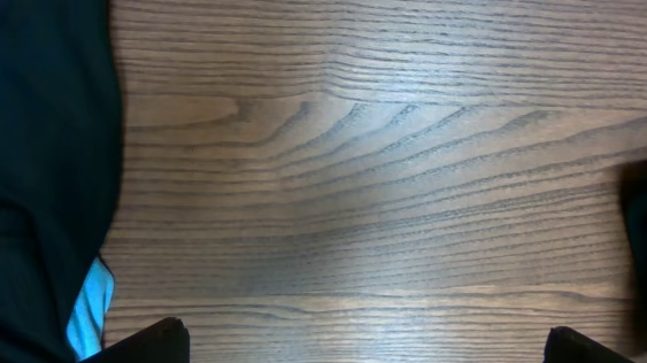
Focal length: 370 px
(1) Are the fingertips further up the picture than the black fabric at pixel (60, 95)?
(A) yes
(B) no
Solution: B
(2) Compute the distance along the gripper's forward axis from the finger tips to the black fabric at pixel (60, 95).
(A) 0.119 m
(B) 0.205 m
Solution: A
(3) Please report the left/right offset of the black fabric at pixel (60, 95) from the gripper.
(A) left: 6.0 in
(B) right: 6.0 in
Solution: A
